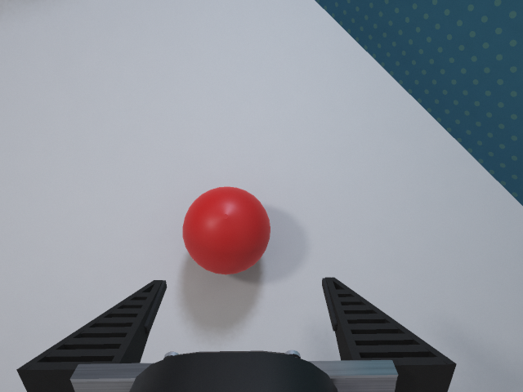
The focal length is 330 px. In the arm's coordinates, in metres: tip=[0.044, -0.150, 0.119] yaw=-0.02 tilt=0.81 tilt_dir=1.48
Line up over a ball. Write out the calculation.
Ball: at (226, 230)
Spot straight below the gripper: (241, 302)
Gap right in the picture ≈ -0.011 m
Gap up in the picture ≈ 0.042 m
Picture right, in the arm's axes = (cos(yaw), sin(yaw)) = (cos(-0.02), sin(-0.02)) = (1.000, -0.020)
Picture up, in the arm's axes = (-sin(yaw), cos(yaw)) = (0.020, 1.000)
Move = gap right × picture right + gap up × picture up = -0.011 × (1.000, -0.020) + 0.042 × (0.020, 1.000) = (-0.010, 0.042) m
Target = tip + move = (0.044, -0.150) + (-0.010, 0.042) = (0.034, -0.108) m
Distance to move = √((-0.010)² + 0.042²) = 0.043 m
Lined up before moving (within 0.02 m)? 0.043 ≥ 0.02, so no
